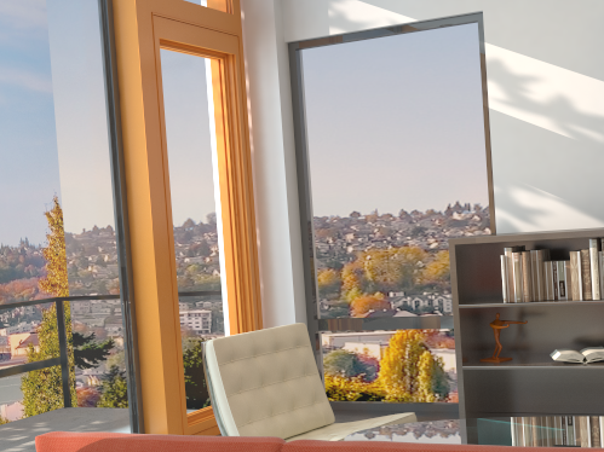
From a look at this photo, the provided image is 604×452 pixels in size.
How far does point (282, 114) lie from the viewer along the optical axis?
7.39 meters

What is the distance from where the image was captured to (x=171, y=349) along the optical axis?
6389 millimetres

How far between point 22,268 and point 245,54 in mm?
2664

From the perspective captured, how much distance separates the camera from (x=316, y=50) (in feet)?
24.5

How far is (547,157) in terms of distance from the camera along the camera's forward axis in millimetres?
6708

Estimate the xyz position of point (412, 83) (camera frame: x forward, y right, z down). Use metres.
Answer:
(7.17, 0.73, -0.94)

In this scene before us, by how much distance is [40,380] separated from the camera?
5615mm

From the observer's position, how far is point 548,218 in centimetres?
671

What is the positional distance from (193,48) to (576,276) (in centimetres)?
281

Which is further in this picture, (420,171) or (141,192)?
(420,171)

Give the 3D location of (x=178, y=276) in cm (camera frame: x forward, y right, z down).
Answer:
(671, -77, 32)

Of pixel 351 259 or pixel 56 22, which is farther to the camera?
pixel 351 259

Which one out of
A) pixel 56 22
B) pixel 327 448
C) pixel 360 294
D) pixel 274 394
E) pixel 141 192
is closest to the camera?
pixel 327 448

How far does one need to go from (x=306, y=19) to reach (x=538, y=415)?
3055mm

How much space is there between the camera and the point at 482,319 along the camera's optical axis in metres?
6.67

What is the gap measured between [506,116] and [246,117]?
69.8 inches

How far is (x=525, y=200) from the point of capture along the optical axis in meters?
6.78

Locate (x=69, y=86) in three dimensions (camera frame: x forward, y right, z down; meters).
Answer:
(6.01, -1.30, -0.78)

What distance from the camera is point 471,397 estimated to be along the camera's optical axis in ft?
21.0

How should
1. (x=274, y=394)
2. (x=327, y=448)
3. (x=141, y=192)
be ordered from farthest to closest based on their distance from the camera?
(x=141, y=192)
(x=274, y=394)
(x=327, y=448)

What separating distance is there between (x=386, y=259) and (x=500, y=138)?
1.13m

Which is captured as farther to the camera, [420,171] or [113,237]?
[420,171]

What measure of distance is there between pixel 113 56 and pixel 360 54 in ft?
5.92
